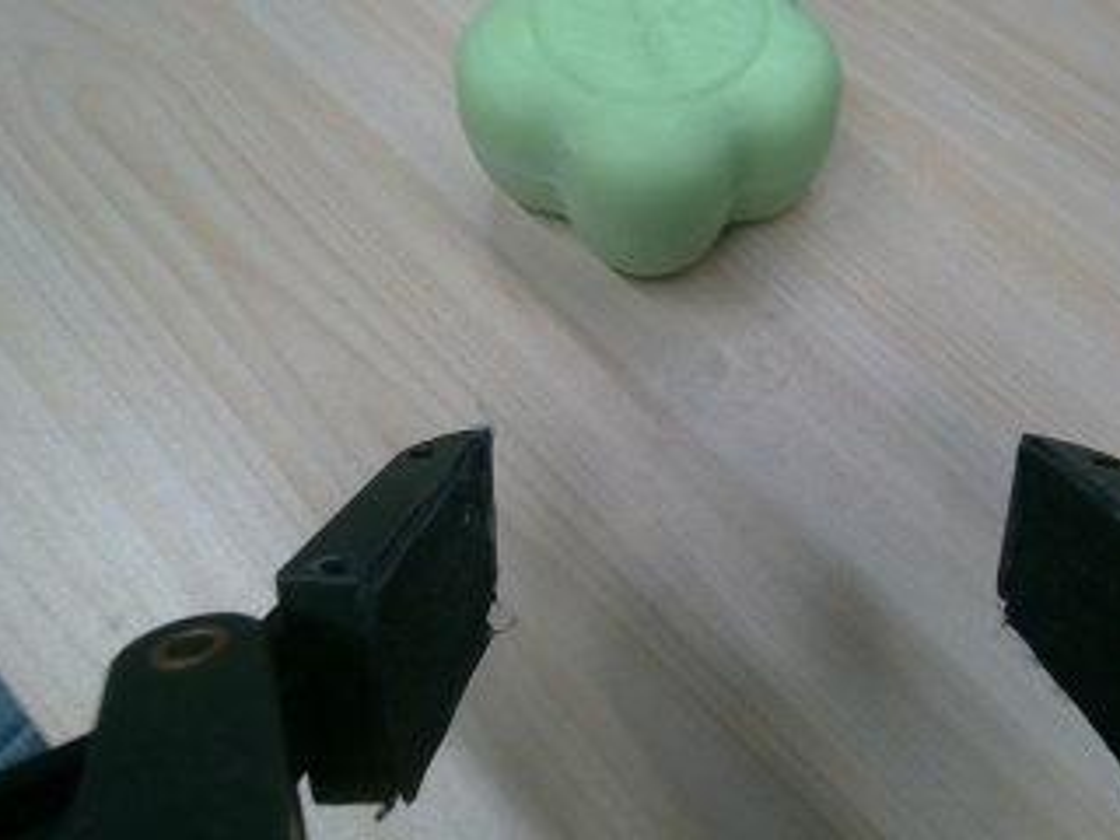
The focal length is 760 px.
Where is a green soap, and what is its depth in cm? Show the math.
Position in the image: (645, 106)
Edge pixels: (470, 138), (827, 138)
Span in pixels = 827 − 470 = 357 px
True span ≈ 6.0 cm
Distance from the camera = focal length × true span / span in pixels = 760 × 6.0 / 357 = 12.8 cm
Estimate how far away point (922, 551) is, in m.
0.133
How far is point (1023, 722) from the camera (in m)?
0.125
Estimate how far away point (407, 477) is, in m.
0.081
